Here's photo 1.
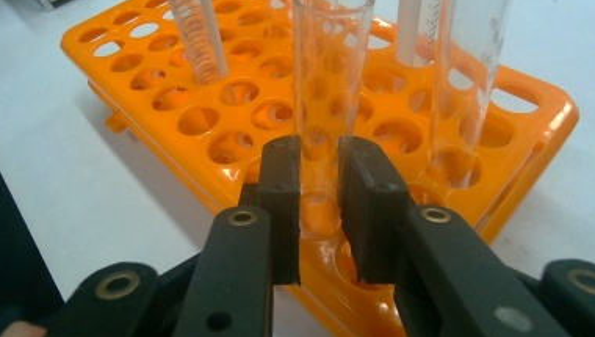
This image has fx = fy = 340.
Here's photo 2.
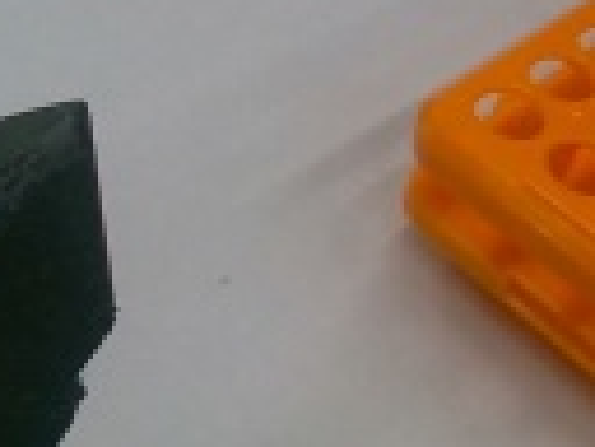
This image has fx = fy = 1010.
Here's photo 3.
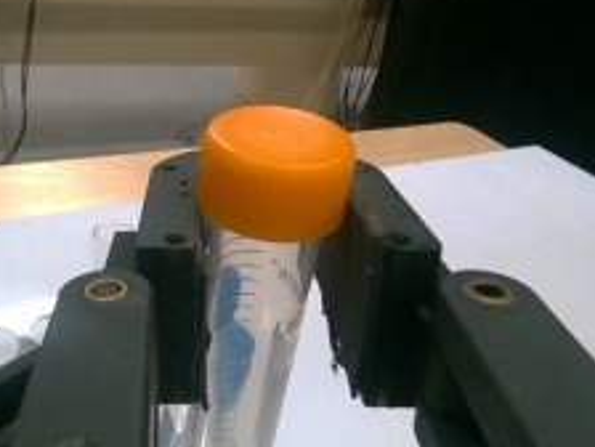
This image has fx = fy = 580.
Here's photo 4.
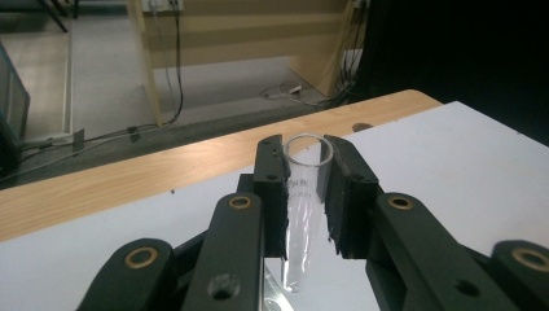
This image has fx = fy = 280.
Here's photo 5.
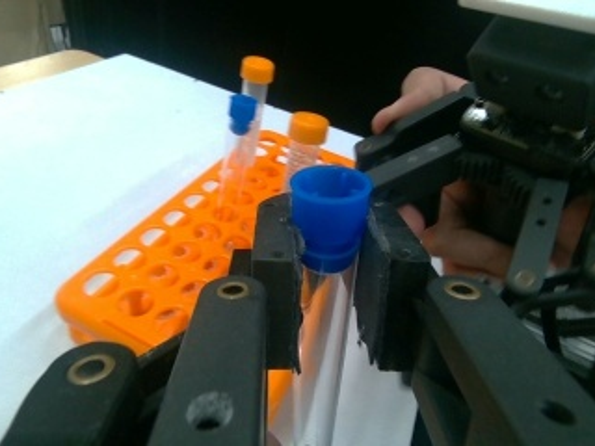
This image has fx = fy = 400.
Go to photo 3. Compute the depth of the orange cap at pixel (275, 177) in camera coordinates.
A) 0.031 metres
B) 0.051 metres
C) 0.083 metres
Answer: C
